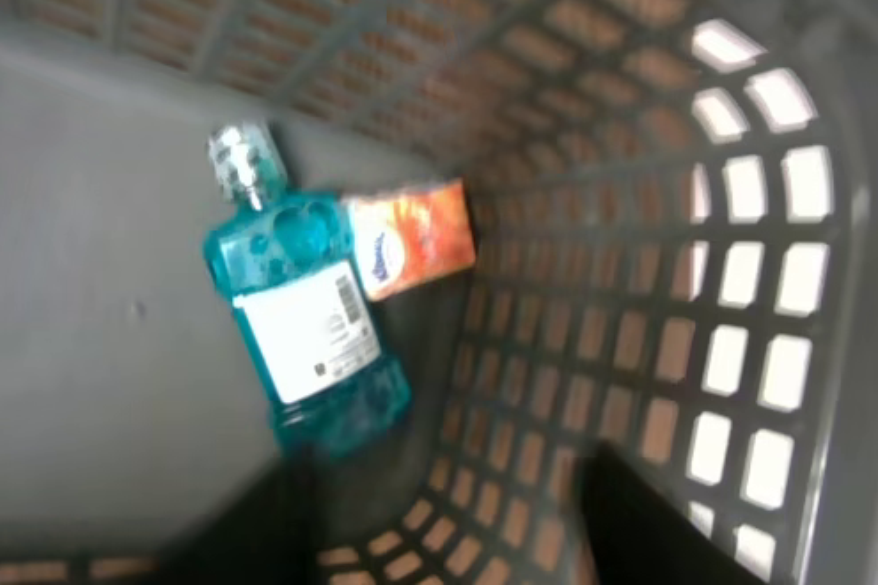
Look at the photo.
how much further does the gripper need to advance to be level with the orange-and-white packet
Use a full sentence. Projected onto the approach axis, the distance from the fingertips to the orange-and-white packet comes to 233 mm.
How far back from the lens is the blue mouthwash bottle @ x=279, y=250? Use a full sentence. The estimated depth of the blue mouthwash bottle from the camera is 286 mm.
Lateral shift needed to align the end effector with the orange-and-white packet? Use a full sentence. With respect to the gripper tips, the lateral displacement of the orange-and-white packet is 19 mm left.
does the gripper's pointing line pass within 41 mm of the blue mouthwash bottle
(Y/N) N
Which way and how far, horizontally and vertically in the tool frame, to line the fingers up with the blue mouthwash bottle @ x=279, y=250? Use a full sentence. Aligning the claw with the blue mouthwash bottle @ x=279, y=250 in the gripper's frame takes 83 mm left and 47 mm down.
